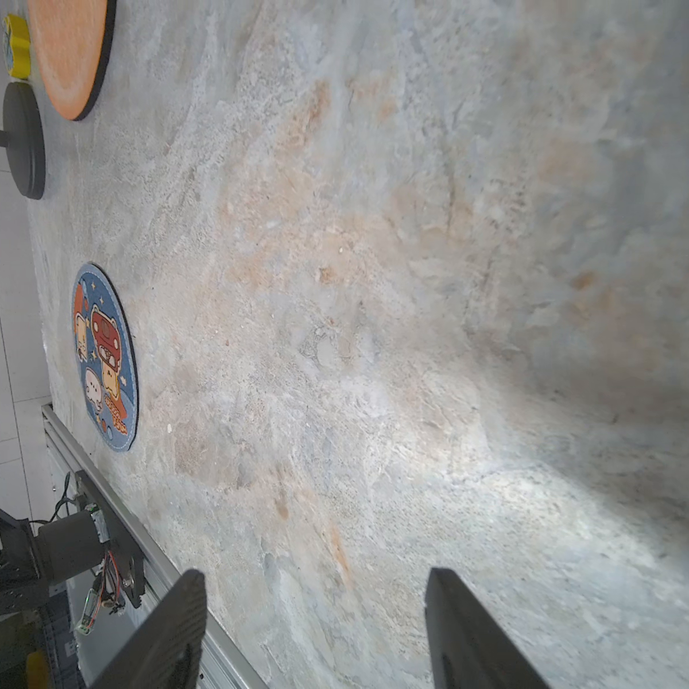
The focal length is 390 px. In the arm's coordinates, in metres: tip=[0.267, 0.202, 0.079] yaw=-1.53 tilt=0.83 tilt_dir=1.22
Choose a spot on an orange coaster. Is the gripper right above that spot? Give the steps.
Orange coaster: at (69, 53)
Going straight down, the gripper lands at: (449, 483)
Gap right in the image ≈ -0.350 m
Gap up in the image ≈ 0.248 m
Image right, in the arm's axes = (cos(yaw), sin(yaw)) = (cos(-1.53), sin(-1.53)) = (0.041, -0.999)
Image up, in the arm's axes = (-sin(yaw), cos(yaw)) = (0.999, 0.041)
Move = gap right * image right + gap up * image up = -0.350 * (0.041, -0.999) + 0.248 * (0.999, 0.041) = (0.233, 0.360) m
New position = tip + move = (0.267, 0.202) + (0.233, 0.360) = (0.500, 0.562) m
Distance to move = sqrt(0.233^2 + 0.360^2) = 0.429 m
Lined up (within 0.02 m)? 0.429 >= 0.02, so no
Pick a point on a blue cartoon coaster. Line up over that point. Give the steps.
Blue cartoon coaster: at (106, 357)
Going straight down, the gripper lands at: (449, 483)
Gap right in the image ≈ -0.368 m
Gap up in the image ≈ -0.001 m
Image right, in the arm's axes = (cos(yaw), sin(yaw)) = (cos(-1.53), sin(-1.53)) = (0.041, -0.999)
Image up, in the arm's axes = (-sin(yaw), cos(yaw)) = (0.999, 0.041)
Move = gap right * image right + gap up * image up = -0.368 * (0.041, -0.999) + (-0.001) * (0.999, 0.041) = (-0.016, 0.368) m
New position = tip + move = (0.267, 0.202) + (-0.016, 0.368) = (0.251, 0.570) m
Distance to move = sqrt((-0.016)^2 + 0.368^2) = 0.368 m
Lined up before the move (within 0.02 m)? 0.368 >= 0.02, so no
